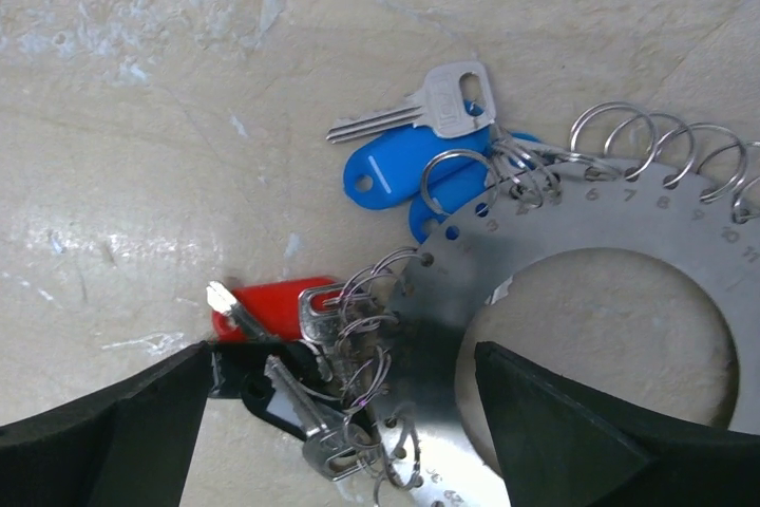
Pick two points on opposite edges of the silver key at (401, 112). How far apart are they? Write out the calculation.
True size ≈ 5.2 cm
Edges: (330, 130), (490, 91)
Apparent size = √((490 - 330)² + (130 - 91)²) = 165 px
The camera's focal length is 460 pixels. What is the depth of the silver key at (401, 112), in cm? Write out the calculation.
Depth = focal length × true size / apparent size = 460 × 5.2 / 165 = 14.5 cm
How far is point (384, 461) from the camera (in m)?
0.162
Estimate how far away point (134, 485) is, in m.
0.093
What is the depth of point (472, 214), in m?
0.146
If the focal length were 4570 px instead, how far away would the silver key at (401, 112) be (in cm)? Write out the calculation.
Depth = focal length × true size / apparent size = 4570 × 5.2 / 165 = 144.0 cm
